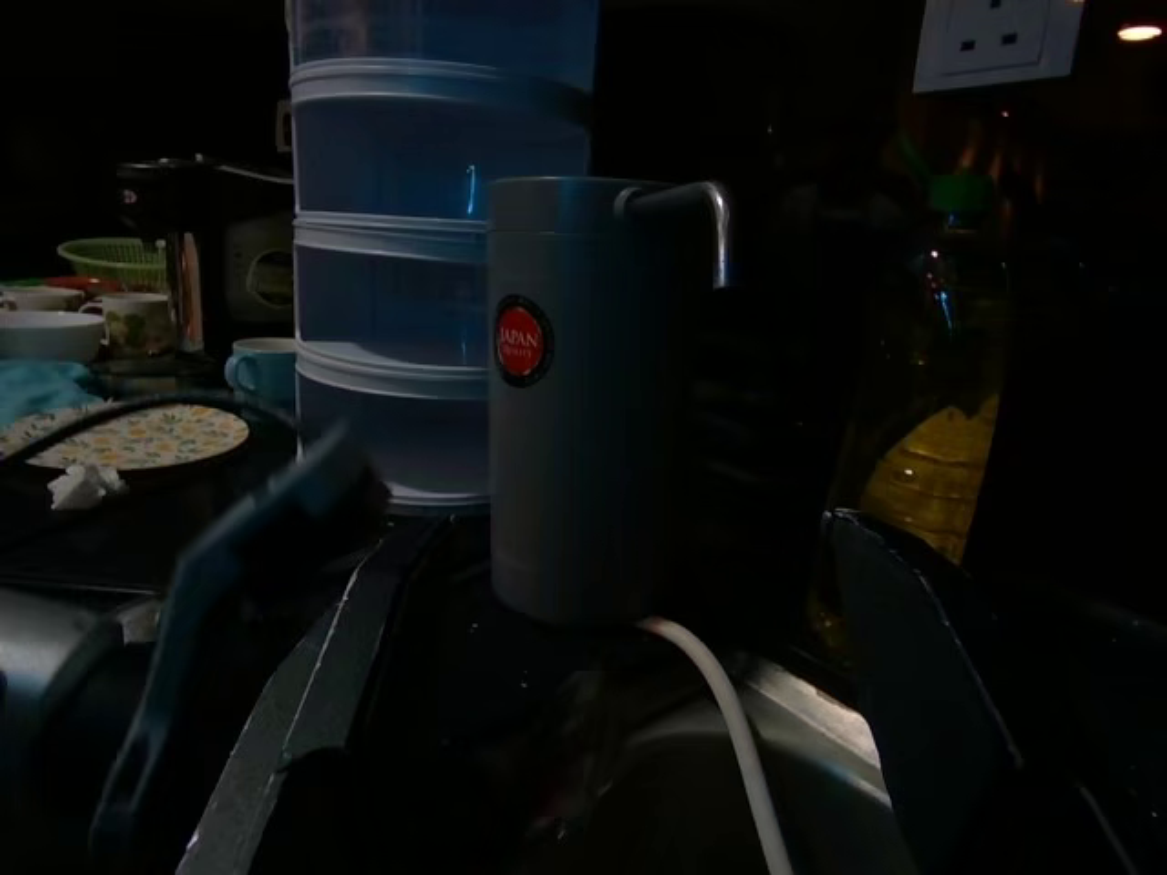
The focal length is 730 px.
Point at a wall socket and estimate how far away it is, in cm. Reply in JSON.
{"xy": [974, 41], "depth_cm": 39.0}
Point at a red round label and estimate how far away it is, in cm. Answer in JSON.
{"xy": [520, 345], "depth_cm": 38.5}
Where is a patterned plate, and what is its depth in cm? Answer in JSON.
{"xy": [165, 436], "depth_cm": 66.2}
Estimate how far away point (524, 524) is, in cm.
41.0
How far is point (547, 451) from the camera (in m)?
0.390
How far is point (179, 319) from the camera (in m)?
0.831
